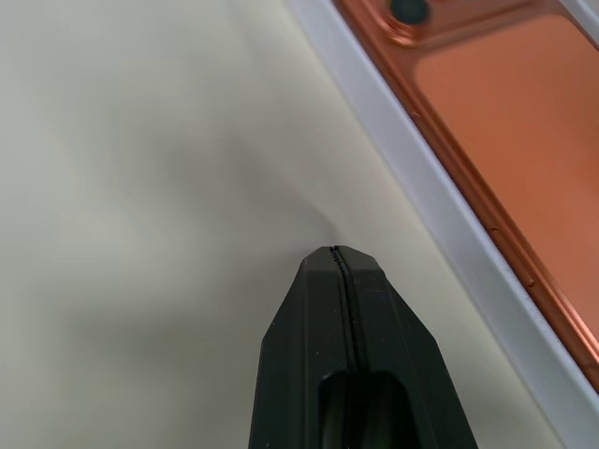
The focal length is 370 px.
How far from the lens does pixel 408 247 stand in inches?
4.30

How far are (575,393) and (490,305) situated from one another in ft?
0.09

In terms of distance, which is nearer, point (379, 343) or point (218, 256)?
point (379, 343)

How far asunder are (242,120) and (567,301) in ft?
0.32

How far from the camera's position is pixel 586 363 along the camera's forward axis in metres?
0.08

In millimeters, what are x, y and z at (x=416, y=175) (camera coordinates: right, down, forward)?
(33, -14, 104)

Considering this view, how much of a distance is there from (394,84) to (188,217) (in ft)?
0.22

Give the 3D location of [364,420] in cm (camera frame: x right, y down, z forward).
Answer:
(1.1, 3.3, 6.2)

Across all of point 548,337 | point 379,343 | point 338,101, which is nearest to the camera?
point 379,343

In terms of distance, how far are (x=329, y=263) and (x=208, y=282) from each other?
1.35 inches

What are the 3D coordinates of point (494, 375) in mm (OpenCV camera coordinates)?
(53, 41, 100)

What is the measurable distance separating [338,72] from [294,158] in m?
0.03

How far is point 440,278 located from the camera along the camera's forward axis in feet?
0.35

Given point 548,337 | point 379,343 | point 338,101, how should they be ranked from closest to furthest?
point 379,343, point 548,337, point 338,101

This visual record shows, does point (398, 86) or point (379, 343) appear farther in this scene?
point (398, 86)

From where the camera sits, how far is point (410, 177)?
0.11 metres

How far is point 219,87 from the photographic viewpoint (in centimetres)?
11.4

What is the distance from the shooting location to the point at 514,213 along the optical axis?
9.0cm

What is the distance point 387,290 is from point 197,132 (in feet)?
0.24

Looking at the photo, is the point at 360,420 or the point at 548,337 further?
the point at 548,337

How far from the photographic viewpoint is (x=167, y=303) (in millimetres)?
95

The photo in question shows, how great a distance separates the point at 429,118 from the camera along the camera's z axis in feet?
0.32

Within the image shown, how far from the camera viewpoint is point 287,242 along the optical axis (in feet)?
0.32
